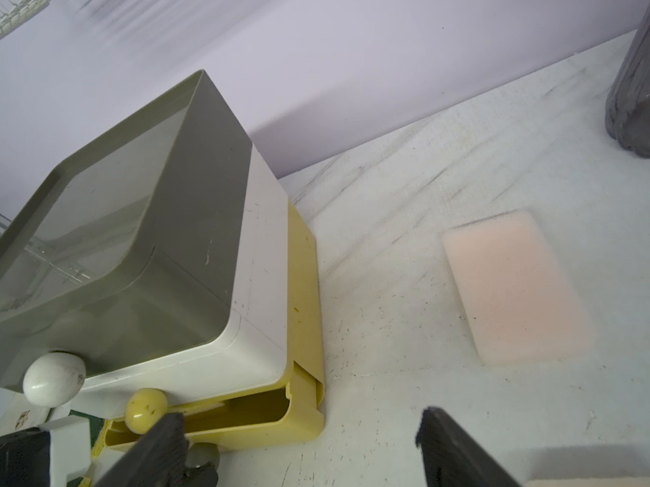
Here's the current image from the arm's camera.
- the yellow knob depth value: 9 in
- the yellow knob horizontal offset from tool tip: Left: 4 in
